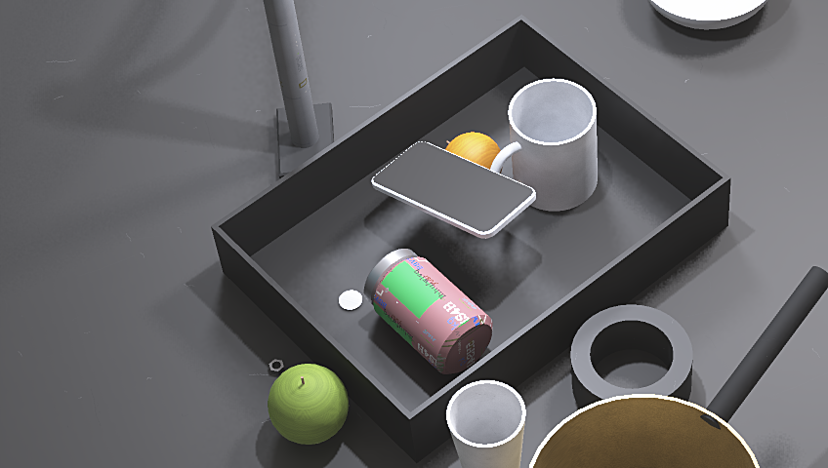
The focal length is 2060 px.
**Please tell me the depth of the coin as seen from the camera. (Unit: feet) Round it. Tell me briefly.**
About 7 feet.

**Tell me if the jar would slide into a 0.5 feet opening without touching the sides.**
Yes.

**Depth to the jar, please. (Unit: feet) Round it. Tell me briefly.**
Somewhere near 6 feet.

